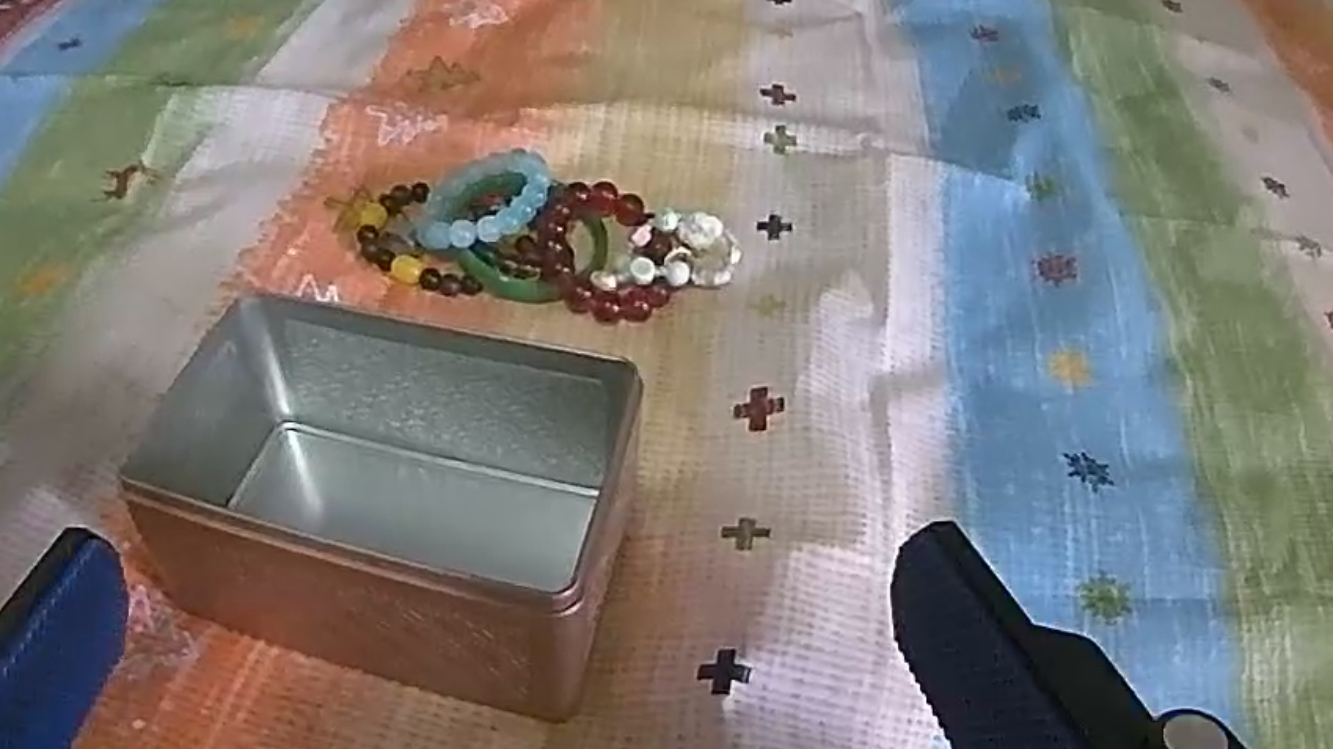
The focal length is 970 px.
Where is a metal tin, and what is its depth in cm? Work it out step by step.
Pixel: (383, 496)
Opposite edges: (332, 659), (416, 324)
Apparent span = sqrt((416 - 332)^2 + (659 - 324)^2) = 345 px
True span: about 11.3 cm
Distance from the camera = focal length * true span / apparent span = 970 * 11.3 / 345 = 31.8 cm
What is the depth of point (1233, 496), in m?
0.315
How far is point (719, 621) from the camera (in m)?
0.289
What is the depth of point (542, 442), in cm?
32.9
